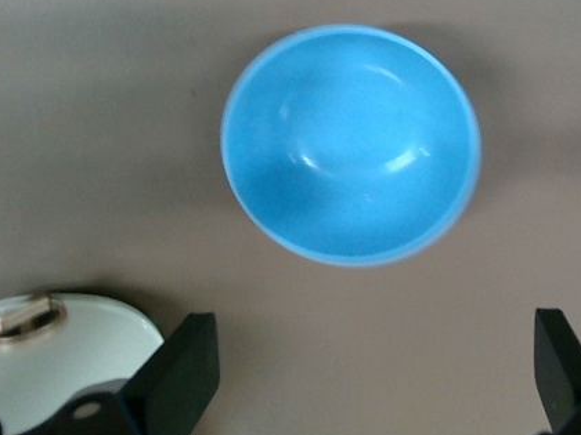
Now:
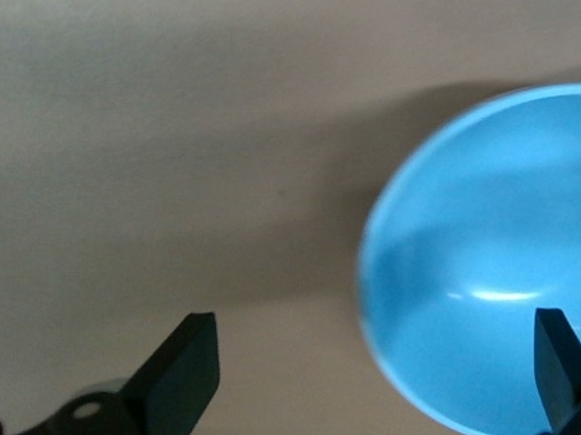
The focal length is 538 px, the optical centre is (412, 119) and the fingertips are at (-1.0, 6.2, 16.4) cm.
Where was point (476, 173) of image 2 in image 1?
[308, 77]
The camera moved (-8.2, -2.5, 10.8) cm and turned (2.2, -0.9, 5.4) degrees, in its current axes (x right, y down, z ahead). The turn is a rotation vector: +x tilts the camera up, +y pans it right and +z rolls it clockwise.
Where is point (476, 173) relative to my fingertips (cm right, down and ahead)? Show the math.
In image 1: (308, 77)
Lens distortion: small
With the camera's turn undone = (308, 77) rotated by (-2.2, 0.9, -5.4) degrees = (314, 107)
Shift in x = 314 - 476 = -162 px
Pixels from centre = 314 - 412 = -98 px
Depth = (focal length × move right - pixels from centre × move ahead) / shift = (538 × (-8.2) - (-98) × 10.8) / (-162) = (-4411.6 - (-1058.4)) / (-162) = -3353.2 / (-162) = 20.7 cm
Right of the camera = (x - centre x) × depth / focal length = (476 - 412) × 20.7 / 538 = 2.5 cm
Down from the camera = (y - centre y) × depth / focal length = (173 - 119) × 20.7 / 538 = 2.1 cm
From the fingertips = (right, down, depth) - fingertips = (2.5, 2.1, 20.7) - (-1.0, 6.2, 16.4) = (3.5, -4.1, 4.3) cm
Is that point where the fingertips would close? no
